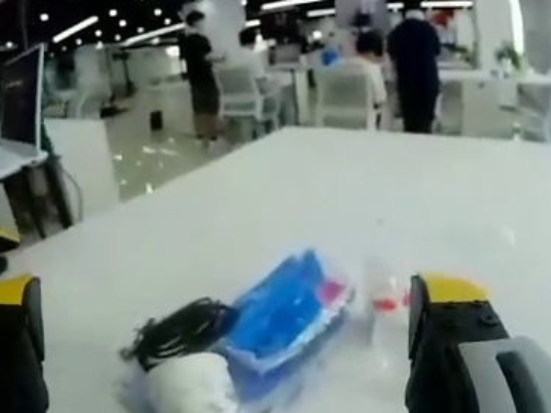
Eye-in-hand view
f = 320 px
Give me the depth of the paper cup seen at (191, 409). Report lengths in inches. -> 7.2 in, roughly.
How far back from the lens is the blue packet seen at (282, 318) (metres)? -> Somewhere near 0.311 m.
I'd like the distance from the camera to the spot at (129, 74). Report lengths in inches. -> Close to 189.6 in.
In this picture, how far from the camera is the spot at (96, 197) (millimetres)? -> The spot at (96, 197) sits about 1902 mm away.
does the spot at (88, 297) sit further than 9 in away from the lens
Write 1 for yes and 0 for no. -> 1
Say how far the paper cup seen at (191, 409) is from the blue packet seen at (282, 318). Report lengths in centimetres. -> Roughly 14.4 cm in a straight line.
